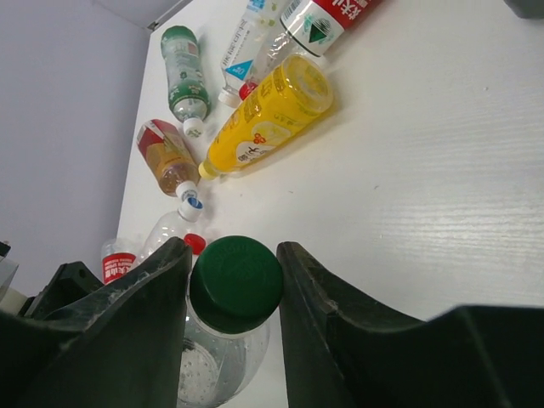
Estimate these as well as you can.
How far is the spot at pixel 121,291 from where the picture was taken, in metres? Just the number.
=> 0.09
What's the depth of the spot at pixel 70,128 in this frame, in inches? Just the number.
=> 29
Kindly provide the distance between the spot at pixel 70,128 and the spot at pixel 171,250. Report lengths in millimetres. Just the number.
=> 756
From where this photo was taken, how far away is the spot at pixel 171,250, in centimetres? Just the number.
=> 13
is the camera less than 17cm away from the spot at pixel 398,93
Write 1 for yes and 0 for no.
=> 0
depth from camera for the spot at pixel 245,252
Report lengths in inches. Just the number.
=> 5
